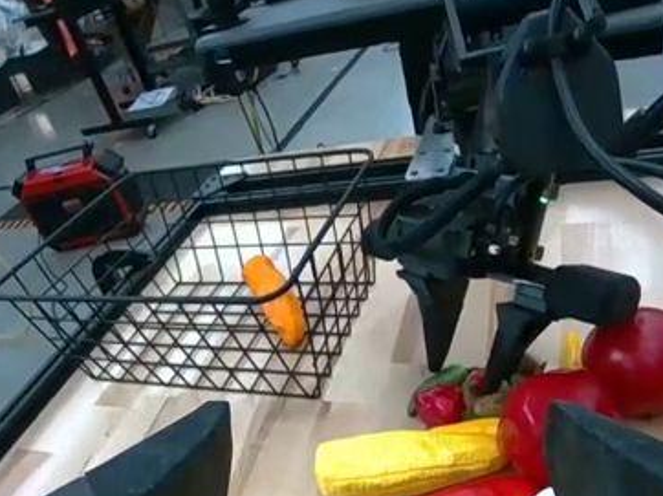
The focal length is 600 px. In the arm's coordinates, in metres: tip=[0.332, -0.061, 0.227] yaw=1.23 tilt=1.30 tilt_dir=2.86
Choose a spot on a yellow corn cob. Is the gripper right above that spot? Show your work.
Yellow corn cob: pixel (391, 463)
Spot straight below the gripper: below the picture
Gap right in the picture ≈ -0.018 m
Gap up in the picture ≈ 0.165 m
Picture right, in the arm's axes = (cos(yaw), sin(yaw)) = (cos(1.23), sin(1.23)) = (0.334, 0.942)
Picture up, in the arm's axes = (-sin(yaw), cos(yaw)) = (-0.942, 0.334)
Move = gap right · picture right + gap up · picture up = -0.018 · (0.334, 0.942) + 0.165 · (-0.942, 0.334) = (-0.161, 0.038) m
Goal = tip + move = (0.332, -0.061) + (-0.161, 0.038) = (0.171, -0.023) m
Length of the move = √((-0.161)² + 0.038²) = 0.165 m
Lined up (within 0.02 m)? 0.165 ≥ 0.02, so no
